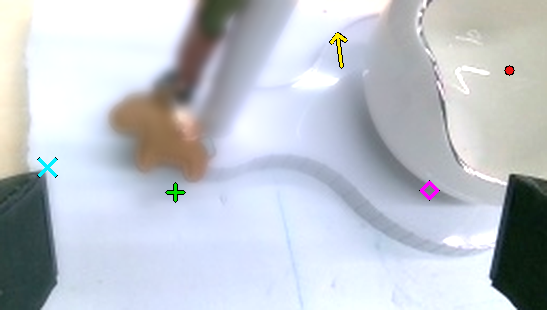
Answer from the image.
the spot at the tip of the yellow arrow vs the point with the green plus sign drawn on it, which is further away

spot at the tip of the yellow arrow

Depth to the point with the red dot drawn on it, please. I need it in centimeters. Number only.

28.9

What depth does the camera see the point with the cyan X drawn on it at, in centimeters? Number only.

22.3

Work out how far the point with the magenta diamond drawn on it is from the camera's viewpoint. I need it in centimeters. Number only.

27.8

